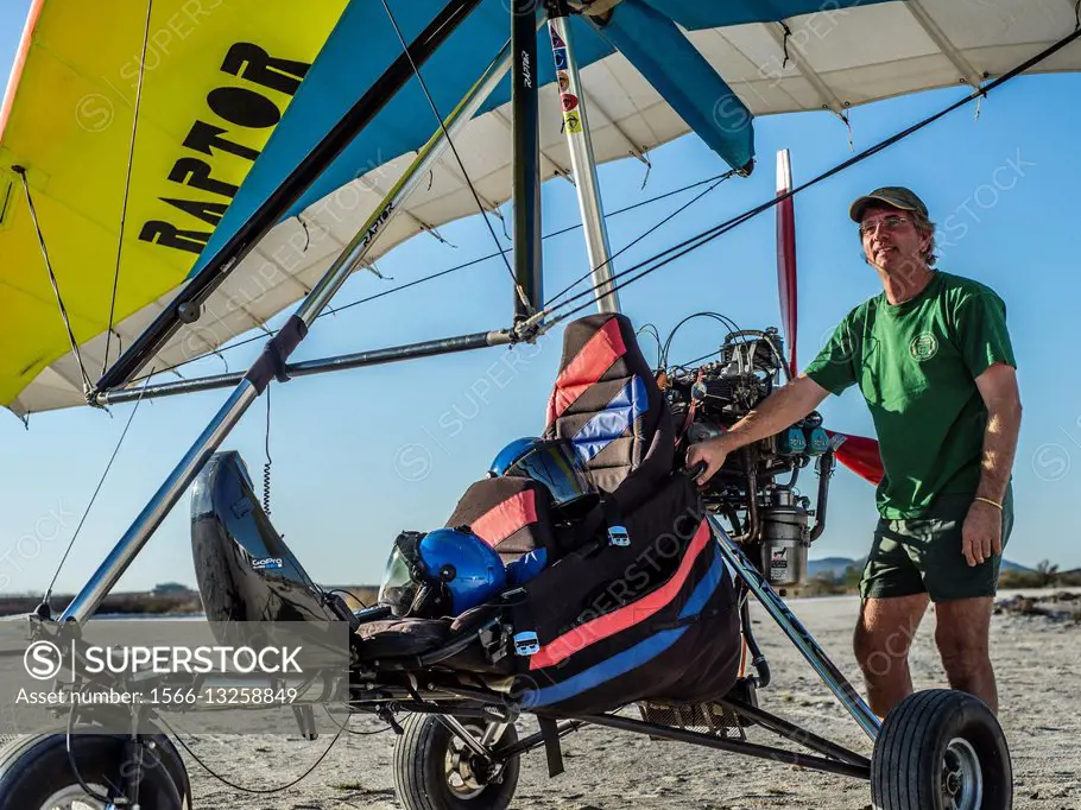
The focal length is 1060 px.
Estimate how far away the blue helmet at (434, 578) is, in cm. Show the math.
Edge pixels: (384, 573), (507, 573)
Physical size: about 30.5 cm
Size in pixels = 507 - 384 = 123 px
Depth = focal length * physical size / size in pixels = 1060 * 30.5 / 123 = 262.8 cm
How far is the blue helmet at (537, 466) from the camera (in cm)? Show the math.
Edge pixels: (499, 451), (597, 492)
Physical size: about 33.1 cm
Size in pixels = sqrt((597 - 499)^2 + (492 - 451)^2) = 106 px
Depth = focal length * physical size / size in pixels = 1060 * 33.1 / 106 = 331.0 cm
